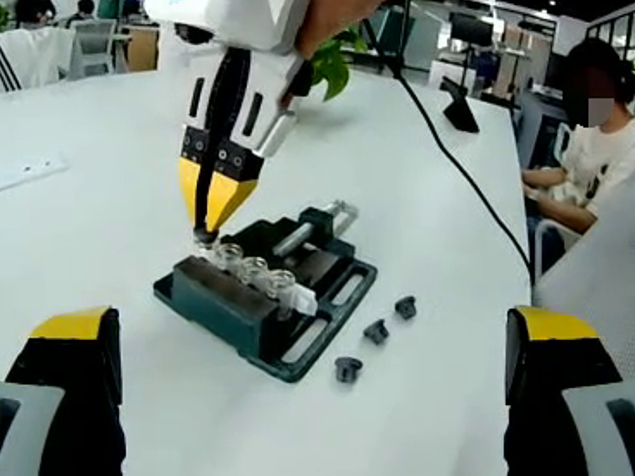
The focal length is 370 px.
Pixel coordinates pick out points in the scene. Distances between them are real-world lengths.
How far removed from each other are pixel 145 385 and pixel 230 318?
7.4 cm

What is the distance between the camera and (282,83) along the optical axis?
193mm

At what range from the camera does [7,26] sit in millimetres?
2118

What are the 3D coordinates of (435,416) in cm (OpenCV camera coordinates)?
(7.8, 12.4, 21.6)

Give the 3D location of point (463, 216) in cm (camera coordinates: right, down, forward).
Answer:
(20.3, -2.4, 48.1)

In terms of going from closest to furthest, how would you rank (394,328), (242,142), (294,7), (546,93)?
(294,7) → (242,142) → (394,328) → (546,93)

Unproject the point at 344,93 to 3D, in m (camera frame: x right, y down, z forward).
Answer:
(0.094, -0.485, 1.162)

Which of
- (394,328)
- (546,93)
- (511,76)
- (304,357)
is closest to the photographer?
(304,357)

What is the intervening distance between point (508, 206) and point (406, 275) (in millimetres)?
290

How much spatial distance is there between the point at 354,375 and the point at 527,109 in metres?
3.49

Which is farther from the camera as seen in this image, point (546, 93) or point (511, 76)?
point (511, 76)

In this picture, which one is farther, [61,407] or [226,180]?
[226,180]

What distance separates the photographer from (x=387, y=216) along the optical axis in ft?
1.49

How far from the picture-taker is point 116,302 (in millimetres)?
255

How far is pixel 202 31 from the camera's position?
0.508 feet

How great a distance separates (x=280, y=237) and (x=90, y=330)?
0.805 feet

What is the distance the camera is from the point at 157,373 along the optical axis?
0.21 meters

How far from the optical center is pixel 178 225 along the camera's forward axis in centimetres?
36.4

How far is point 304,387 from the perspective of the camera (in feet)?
0.75

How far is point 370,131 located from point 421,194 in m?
0.31

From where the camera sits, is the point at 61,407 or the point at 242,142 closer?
the point at 61,407

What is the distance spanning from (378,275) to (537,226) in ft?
2.84

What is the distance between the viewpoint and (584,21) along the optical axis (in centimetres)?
421.6
